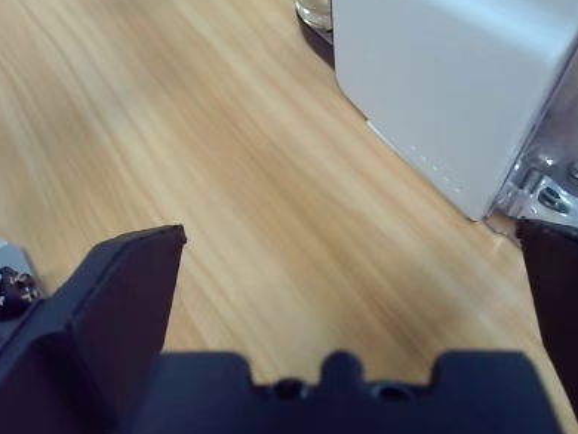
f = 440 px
- Is point (400, 71) more in the foreground than point (297, 95)? Write 1 for yes and 0 for no.
- 1
- Is point (362, 92) more in the foreground than point (15, 305)? Write 1 for yes and 0 for no.
- 0
- Is point (107, 91) more in the foreground than point (20, 261)? Write 1 for yes and 0 for no.
- 0
- If I'm looking through this camera, how far away is point (194, 169), in m? Round it.
- 0.36 m
- Any idea how far point (194, 169) is from point (400, 71), in m? Round it.
- 0.17 m
- how far is point (107, 91) from point (20, 261) in real life
I need it in m. Round it.
- 0.17 m
- So how far is point (362, 92) from point (15, 305), in m? Round it.
- 0.28 m
